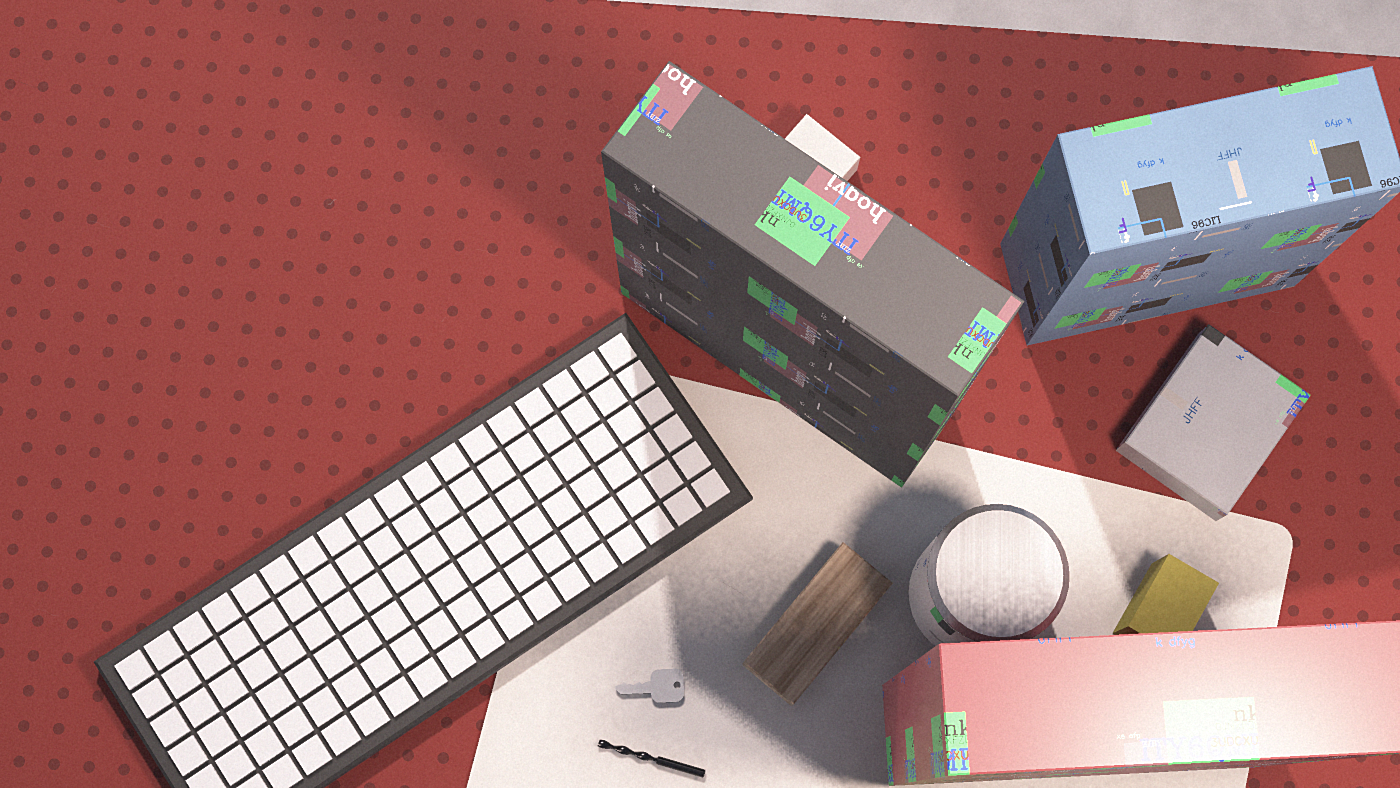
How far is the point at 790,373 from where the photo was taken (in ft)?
3.80

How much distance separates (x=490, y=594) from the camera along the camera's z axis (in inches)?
47.68

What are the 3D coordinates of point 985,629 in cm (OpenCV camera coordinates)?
(14.7, 12.1, 111.5)

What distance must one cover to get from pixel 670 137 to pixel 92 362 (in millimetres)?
440

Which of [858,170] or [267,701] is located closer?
[267,701]

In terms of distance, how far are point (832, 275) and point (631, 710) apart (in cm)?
34.4

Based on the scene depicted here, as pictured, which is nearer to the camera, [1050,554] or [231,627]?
[1050,554]

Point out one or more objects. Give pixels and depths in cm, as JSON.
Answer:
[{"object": "block", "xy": [1167, 599], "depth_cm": 118.1}]

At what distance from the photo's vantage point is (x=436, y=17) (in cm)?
129.7

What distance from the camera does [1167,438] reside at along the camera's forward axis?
121.6 cm

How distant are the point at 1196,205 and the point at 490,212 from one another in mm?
425

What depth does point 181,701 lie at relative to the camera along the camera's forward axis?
1202mm

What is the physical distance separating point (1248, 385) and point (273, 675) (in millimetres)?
571

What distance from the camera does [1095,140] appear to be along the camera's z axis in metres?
1.06

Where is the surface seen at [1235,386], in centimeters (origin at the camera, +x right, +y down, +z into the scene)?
(30.3, -0.4, 122.2)

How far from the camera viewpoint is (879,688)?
1218 mm

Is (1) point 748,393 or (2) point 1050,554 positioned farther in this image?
(1) point 748,393

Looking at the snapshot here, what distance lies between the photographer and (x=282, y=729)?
1196 millimetres
